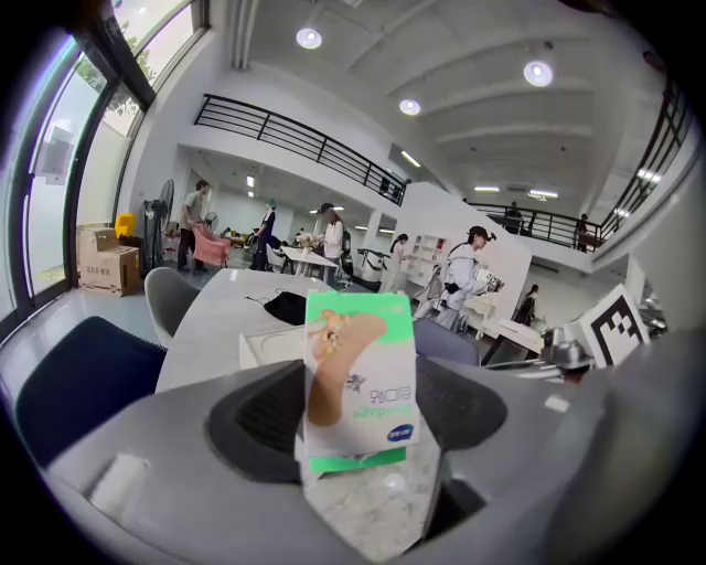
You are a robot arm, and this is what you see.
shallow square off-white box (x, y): (270, 345)
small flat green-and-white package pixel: (360, 363)
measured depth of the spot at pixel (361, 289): 90.3 cm
